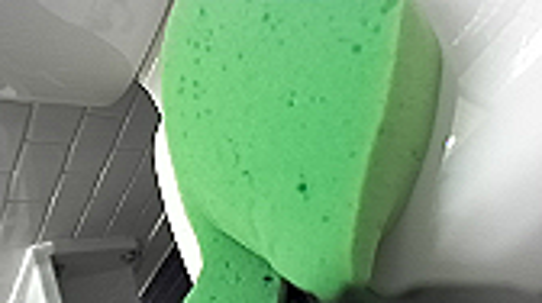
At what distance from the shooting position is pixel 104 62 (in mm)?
326

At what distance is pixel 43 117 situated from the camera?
0.519 meters

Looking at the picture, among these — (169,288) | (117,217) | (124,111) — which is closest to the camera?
(124,111)

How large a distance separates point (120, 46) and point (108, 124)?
33.8 centimetres

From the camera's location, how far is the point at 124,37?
0.316m

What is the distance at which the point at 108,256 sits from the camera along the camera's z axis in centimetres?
84.6

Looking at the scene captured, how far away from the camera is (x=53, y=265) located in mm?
735

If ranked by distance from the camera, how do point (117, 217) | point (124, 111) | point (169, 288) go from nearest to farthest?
point (124, 111), point (117, 217), point (169, 288)

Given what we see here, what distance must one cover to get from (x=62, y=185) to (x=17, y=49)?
1.510ft

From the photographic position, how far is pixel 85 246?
780 millimetres

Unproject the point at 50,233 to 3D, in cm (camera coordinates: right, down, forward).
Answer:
(-54.0, 20.2, 70.8)

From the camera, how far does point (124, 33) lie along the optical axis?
0.313 meters

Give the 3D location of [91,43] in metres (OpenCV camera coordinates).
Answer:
(-0.185, -0.119, 0.302)

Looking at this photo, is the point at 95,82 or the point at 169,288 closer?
the point at 95,82

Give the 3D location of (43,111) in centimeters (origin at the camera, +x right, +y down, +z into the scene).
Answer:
(-40.1, -7.8, 51.1)

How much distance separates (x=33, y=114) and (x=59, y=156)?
115 mm

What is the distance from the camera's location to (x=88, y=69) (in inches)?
12.72

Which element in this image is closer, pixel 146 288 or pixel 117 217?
pixel 117 217

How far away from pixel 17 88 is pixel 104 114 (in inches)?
11.17

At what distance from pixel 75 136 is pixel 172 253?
0.628m

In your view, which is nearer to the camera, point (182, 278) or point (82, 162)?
point (82, 162)

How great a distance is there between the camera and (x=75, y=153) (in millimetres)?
607

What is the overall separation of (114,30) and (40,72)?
0.302ft
